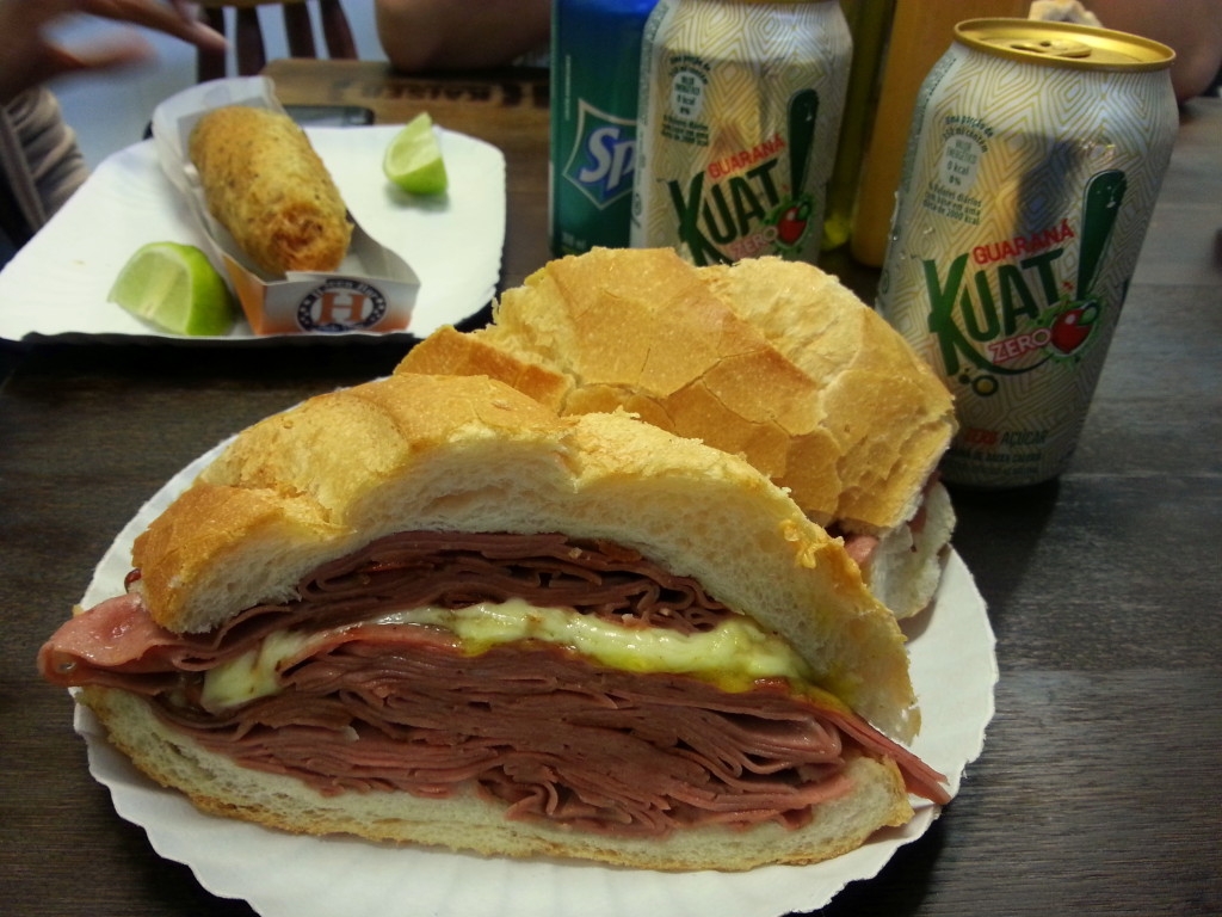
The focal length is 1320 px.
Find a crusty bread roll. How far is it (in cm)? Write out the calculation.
Pixel: (505, 496)
Edges: (139, 551), (902, 642)
Span in pixels = sqrt((902 - 139)**2 + (642 - 551)**2) = 768 px
Actual span ~ 14.1 cm
Depth = focal length * actual span / span in pixels = 1320 * 14.1 / 768 = 24.2 cm
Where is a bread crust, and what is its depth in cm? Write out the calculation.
Pixel: (726, 371)
Edges: (438, 333), (946, 436)
Span in pixels = sqrt((946 - 438)**2 + (436 - 333)**2) = 518 px
Actual span ~ 11.4 cm
Depth = focal length * actual span / span in pixels = 1320 * 11.4 / 518 = 29.1 cm
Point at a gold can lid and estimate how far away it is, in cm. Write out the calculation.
Pixel: (1065, 45)
Edges: (955, 31), (1174, 57)
Span in pixels = sqrt((1174 - 955)**2 + (57 - 31)**2) = 221 px
Actual span ~ 4.9 cm
Depth = focal length * actual span / span in pixels = 1320 * 4.9 / 221 = 29.3 cm
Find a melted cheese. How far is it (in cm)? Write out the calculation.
Pixel: (544, 623)
Edges: (207, 672), (783, 644)
Span in pixels = sqrt((783 - 207)**2 + (672 - 644)**2) = 577 px
Actual span ~ 10.9 cm
Depth = focal length * actual span / span in pixels = 1320 * 10.9 / 577 = 24.9 cm
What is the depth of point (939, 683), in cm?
27.0
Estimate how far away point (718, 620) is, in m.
0.250
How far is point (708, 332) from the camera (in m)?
0.287
